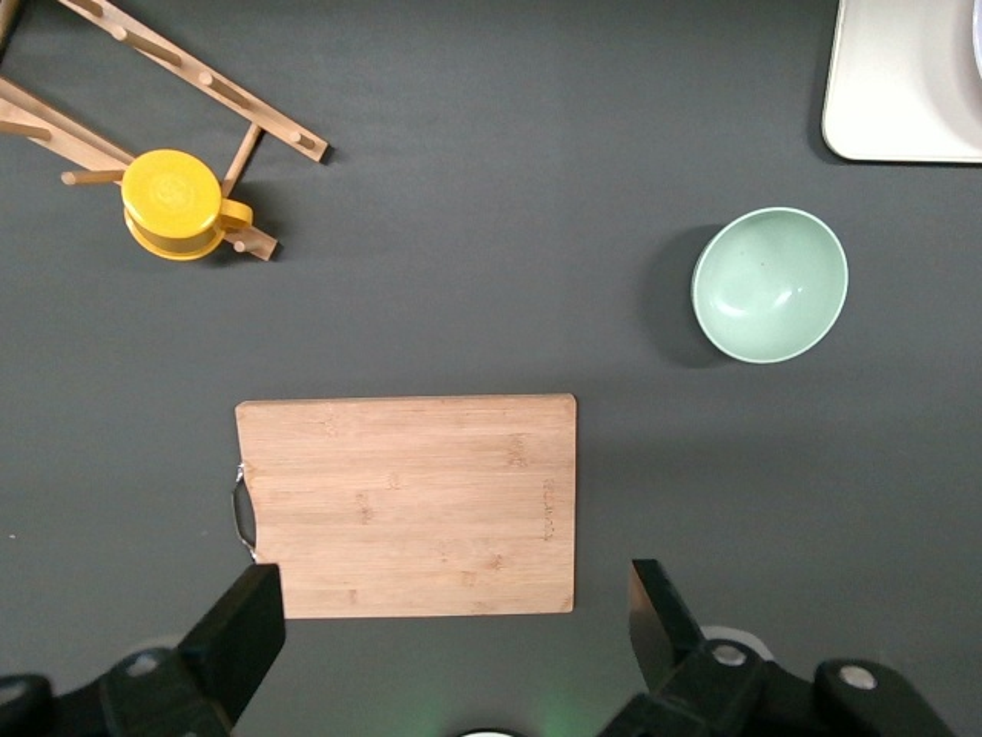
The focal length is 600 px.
how far is the wooden cutting board @ column 410, row 505 away from the gripper tips
Give it in millimetres. ~448 millimeters.
